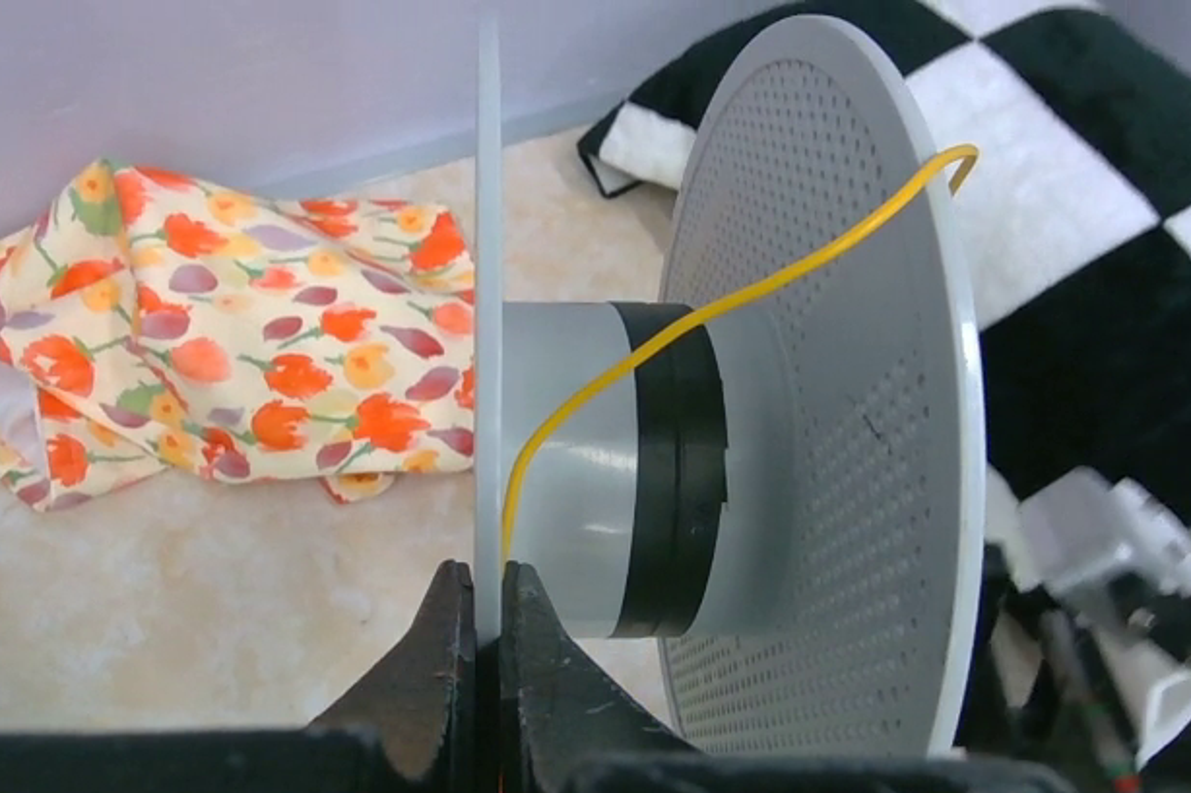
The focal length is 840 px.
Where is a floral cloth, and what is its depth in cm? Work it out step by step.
Position in the image: (220, 334)
Edge pixels: (185, 176), (195, 473)
Span in the image = sqrt((195 - 185)^2 + (473 - 176)^2) = 297 px
Real span ≈ 17.8 cm
Distance = focal length * real span / span in the image = 840 * 17.8 / 297 = 50.3 cm
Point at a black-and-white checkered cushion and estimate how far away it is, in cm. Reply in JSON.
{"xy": [1133, 194], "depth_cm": 45.6}
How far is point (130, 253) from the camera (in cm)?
47.5
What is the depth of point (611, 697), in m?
0.09
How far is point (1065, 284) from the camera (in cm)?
45.7
